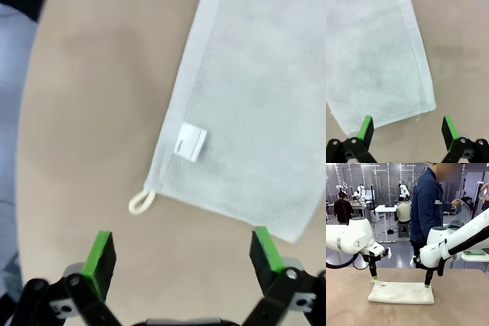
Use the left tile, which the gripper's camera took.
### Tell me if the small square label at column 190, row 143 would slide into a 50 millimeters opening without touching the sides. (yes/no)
yes

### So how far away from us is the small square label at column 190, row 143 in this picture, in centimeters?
About 23.5 centimeters.

